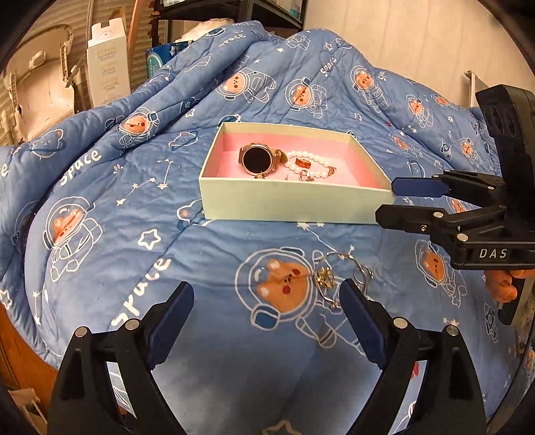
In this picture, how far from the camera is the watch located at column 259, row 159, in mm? 242
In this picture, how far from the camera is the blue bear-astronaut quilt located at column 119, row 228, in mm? 163
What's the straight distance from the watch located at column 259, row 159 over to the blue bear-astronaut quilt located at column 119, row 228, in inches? 7.0
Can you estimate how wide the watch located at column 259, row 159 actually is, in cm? 4.5
